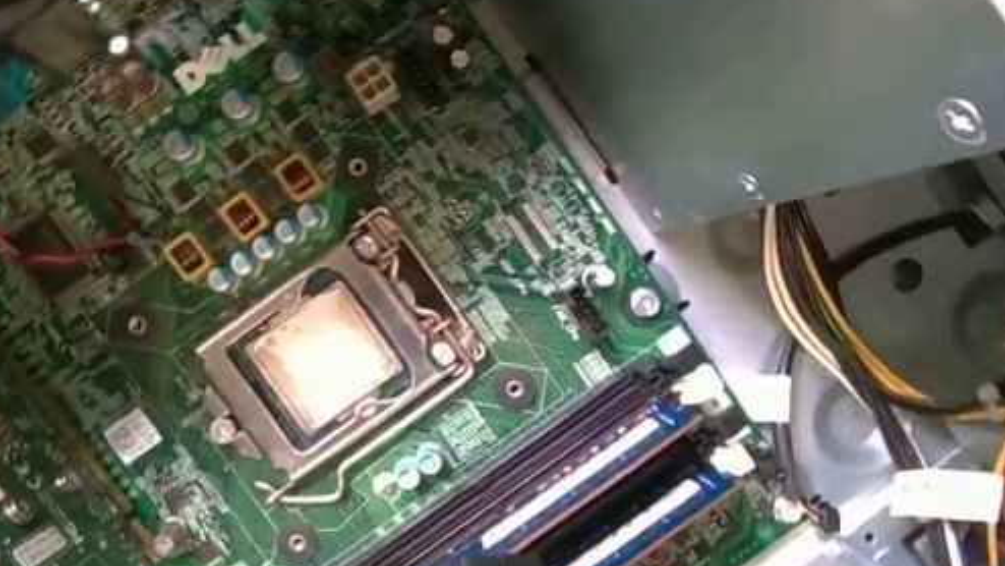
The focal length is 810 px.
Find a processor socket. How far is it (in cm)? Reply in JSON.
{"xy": [359, 345], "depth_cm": 21.9}
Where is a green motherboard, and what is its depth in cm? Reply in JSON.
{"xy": [291, 269], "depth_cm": 22.0}
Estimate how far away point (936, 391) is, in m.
0.239
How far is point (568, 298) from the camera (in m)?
0.221
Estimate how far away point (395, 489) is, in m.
0.226
